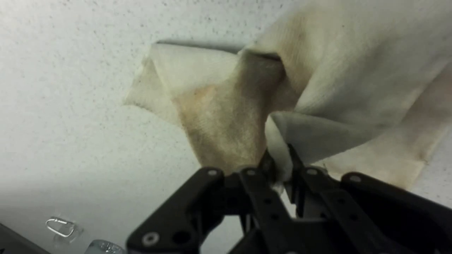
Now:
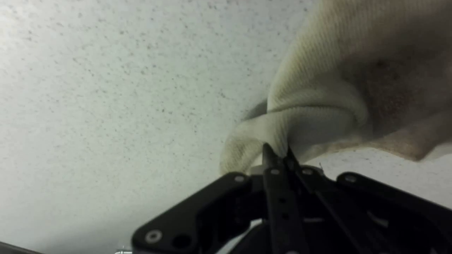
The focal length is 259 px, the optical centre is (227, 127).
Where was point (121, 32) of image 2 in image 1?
[141, 24]
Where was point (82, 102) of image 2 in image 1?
[85, 66]
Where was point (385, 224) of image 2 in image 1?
on the gripper
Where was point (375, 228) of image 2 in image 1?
on the gripper
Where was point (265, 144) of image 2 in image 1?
moved
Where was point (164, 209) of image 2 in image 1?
[116, 184]
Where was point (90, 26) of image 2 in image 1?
[118, 12]
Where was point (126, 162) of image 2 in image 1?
[100, 129]
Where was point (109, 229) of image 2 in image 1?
[53, 191]
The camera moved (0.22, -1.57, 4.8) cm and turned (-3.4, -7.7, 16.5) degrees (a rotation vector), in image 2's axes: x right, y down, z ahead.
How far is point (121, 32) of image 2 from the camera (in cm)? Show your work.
Same point in image 1: (141, 24)
Lens distortion: small
Corrected for the turn = (141, 24) rotated by (3.4, 7.7, -16.5) degrees = (149, 34)
Parallax in x = 149 - 121 = 28 px
Pixels from centre = 149 - 227 = -78 px
Depth = (focal length * move right - pixels from centre * move ahead) / parallax = (259 * 0.22 - (-78) * 4.8) / 28 = (56.98 - (-374.4)) / 28 = 431.38 / 28 = 15.4 cm
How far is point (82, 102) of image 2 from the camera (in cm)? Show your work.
Same point in image 1: (85, 66)
Lens distortion: small
Corrected for the turn = (85, 66) rotated by (3.4, 7.7, -16.5) degrees = (113, 90)
Parallax in x = 113 - 82 = 31 px
Pixels from centre = 113 - 227 = -114 px
Depth = (focal length * move right - pixels from centre * move ahead) / parallax = (259 * 0.22 - (-114) * 4.8) / 31 = (56.98 - (-547.2)) / 31 = 604.18 / 31 = 19.5 cm
